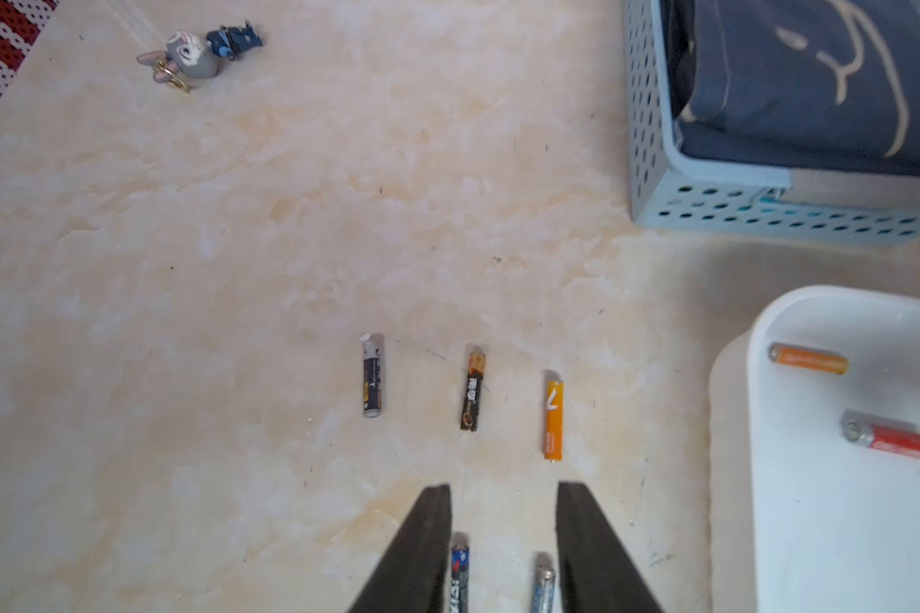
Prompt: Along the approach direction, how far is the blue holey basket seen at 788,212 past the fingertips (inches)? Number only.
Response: 7.1

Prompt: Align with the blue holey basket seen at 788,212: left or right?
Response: right

